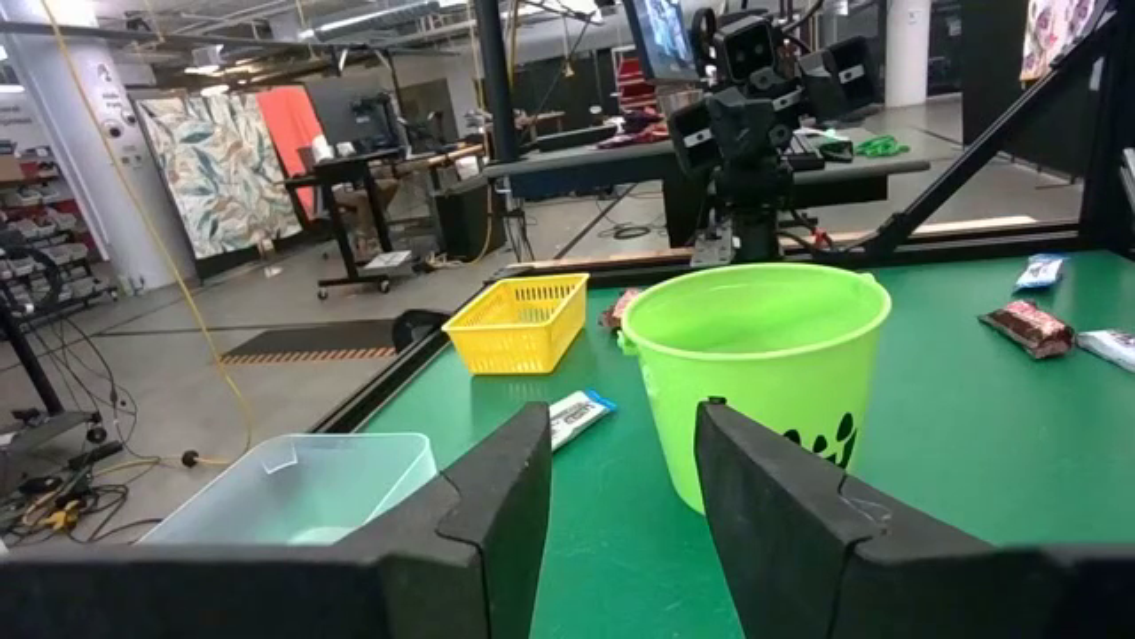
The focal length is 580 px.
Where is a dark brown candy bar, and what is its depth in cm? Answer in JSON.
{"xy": [1022, 322], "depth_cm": 45.4}
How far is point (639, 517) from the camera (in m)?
0.347
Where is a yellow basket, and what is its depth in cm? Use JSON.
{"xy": [515, 329], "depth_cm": 53.2}
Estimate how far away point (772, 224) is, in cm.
70.5
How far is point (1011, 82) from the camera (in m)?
4.464
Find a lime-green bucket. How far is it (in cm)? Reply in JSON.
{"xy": [754, 334], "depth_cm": 40.0}
